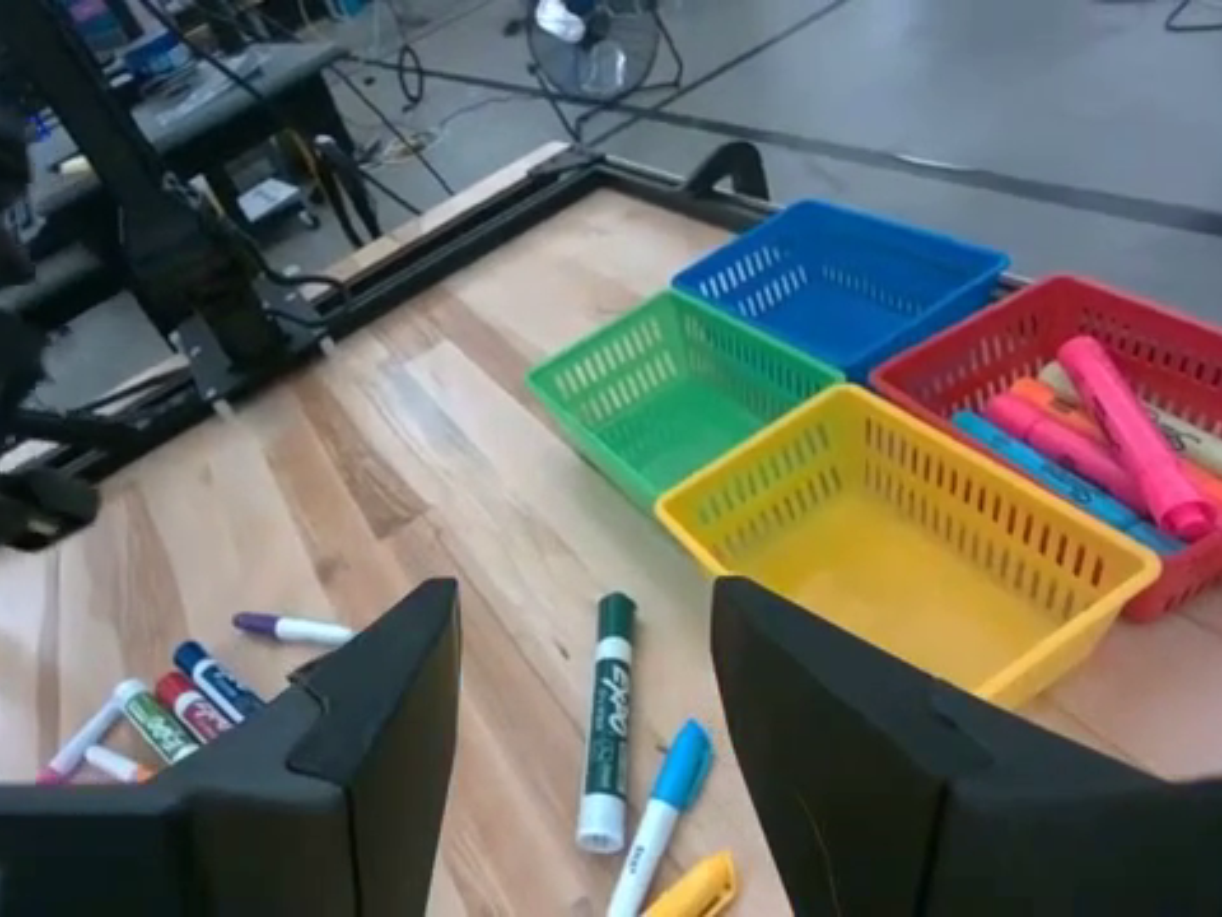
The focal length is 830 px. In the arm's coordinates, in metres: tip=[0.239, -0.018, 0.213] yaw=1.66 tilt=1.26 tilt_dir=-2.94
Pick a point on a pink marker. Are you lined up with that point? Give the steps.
Pink marker: pixel (1174, 500)
Where the gripper would land if lowered vertically: below the image
Gap right in the image ≈ 0.192 m
Gap up in the image ≈ 0.159 m
Image right, in the arm's axes = (cos(yaw), sin(yaw)) = (cos(1.66), sin(1.66)) = (-0.089, 0.996)
Image up, in the arm's axes = (-sin(yaw), cos(yaw)) = (-0.996, -0.089)
Move = gap right × image right + gap up × image up = 0.192 × (-0.089, 0.996) + 0.159 × (-0.996, -0.089) = (-0.175, 0.177) m
New position = tip + move = (0.239, -0.018) + (-0.175, 0.177) = (0.064, 0.159) m
Distance to move = √((-0.175)² + 0.177²) = 0.249 m
Lined up (within 0.02 m)? 0.249 ≥ 0.02, so no
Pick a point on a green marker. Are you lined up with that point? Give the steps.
Green marker: pixel (602, 811)
Where the gripper would land if lowered vertically: below the image
Gap right in the image ≈ -0.043 m
Gap up in the image ≈ 0.087 m
Image right, in the arm's axes = (cos(yaw), sin(yaw)) = (cos(1.66), sin(1.66)) = (-0.089, 0.996)
Image up, in the arm's axes = (-sin(yaw), cos(yaw)) = (-0.996, -0.089)
Move = gap right × image right + gap up × image up = -0.043 × (-0.089, 0.996) + 0.087 × (-0.996, -0.089) = (-0.083, -0.051) m
New position = tip + move = (0.239, -0.018) + (-0.083, -0.051) = (0.156, -0.069) m
Distance to move = √((-0.083)² + (-0.051)²) = 0.097 m
Lined up (within 0.02 m)? 0.097 ≥ 0.02, so no
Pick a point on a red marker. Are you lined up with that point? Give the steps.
Red marker: pixel (194, 711)
Where the gripper would land if lowered vertically: below the image
Gap right in the image ≈ -0.260 m
Gap up in the image ≈ 0.181 m
Image right, in the arm's axes = (cos(yaw), sin(yaw)) = (cos(1.66), sin(1.66)) = (-0.089, 0.996)
Image up, in the arm's axes = (-sin(yaw), cos(yaw)) = (-0.996, -0.089)
Move = gap right × image right + gap up × image up = -0.260 × (-0.089, 0.996) + 0.181 × (-0.996, -0.089) = (-0.157, -0.275) m
New position = tip + move = (0.239, -0.018) + (-0.157, -0.275) = (0.082, -0.293) m
Distance to move = √((-0.157)² + (-0.275)²) = 0.317 m
Lined up (within 0.02 m)? 0.317 ≥ 0.02, so no
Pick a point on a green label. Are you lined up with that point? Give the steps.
Green label: pixel (609, 717)
Where the gripper would land if lowered vertically: below the image
Gap right in the image ≈ -0.037 m
Gap up in the image ≈ 0.128 m
Image right, in the arm's axes = (cos(yaw), sin(yaw)) = (cos(1.66), sin(1.66)) = (-0.089, 0.996)
Image up, in the arm's axes = (-sin(yaw), cos(yaw)) = (-0.996, -0.089)
Move = gap right × image right + gap up × image up = -0.037 × (-0.089, 0.996) + 0.128 × (-0.996, -0.089) = (-0.124, -0.048) m
New position = tip + move = (0.239, -0.018) + (-0.124, -0.048) = (0.115, -0.066) m
Distance to move = √((-0.124)² + (-0.048)²) = 0.133 m
Lined up (within 0.02 m)? 0.133 ≥ 0.02, so no
